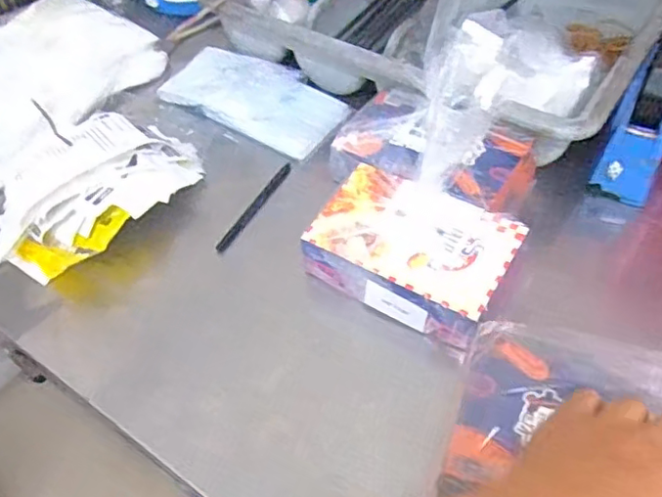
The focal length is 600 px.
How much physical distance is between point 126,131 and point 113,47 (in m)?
0.234

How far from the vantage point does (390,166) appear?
60.6cm

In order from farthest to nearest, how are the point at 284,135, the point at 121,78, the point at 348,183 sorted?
the point at 121,78
the point at 284,135
the point at 348,183

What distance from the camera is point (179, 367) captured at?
64.8cm

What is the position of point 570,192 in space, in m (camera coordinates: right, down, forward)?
(0.275, -0.065, 0.702)

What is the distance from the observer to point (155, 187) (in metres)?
0.623

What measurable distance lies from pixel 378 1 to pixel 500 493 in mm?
713

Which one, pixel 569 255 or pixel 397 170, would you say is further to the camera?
pixel 569 255

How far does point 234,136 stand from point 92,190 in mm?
184

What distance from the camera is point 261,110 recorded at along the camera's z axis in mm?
738

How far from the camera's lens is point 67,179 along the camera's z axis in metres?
0.596

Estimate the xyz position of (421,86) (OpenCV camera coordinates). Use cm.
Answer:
(8.7, -15.5, 58.1)

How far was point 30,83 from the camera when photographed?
2.520ft

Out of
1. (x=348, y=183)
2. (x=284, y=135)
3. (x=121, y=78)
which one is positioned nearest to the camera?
(x=348, y=183)

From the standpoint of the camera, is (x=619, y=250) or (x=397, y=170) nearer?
(x=397, y=170)

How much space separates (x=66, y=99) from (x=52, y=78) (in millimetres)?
43

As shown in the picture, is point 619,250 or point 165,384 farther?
point 619,250

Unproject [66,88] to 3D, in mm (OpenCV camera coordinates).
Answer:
(-343, -208, 772)

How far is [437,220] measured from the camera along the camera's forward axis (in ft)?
1.816

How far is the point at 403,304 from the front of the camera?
21.10 inches

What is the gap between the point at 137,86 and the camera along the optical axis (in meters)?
0.807

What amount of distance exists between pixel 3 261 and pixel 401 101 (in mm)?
460

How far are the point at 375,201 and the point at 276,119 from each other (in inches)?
8.52
